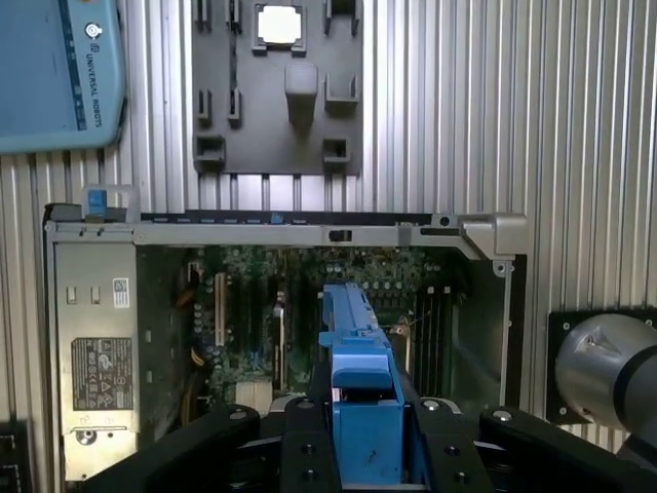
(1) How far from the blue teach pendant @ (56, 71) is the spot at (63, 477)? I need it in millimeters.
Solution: They're about 417 mm apart.
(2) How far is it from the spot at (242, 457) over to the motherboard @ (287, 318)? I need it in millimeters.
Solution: Roughly 357 mm.
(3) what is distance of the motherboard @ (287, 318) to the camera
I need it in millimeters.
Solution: About 452 mm.
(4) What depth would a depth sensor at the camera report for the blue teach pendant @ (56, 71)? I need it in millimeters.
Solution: Around 448 mm.
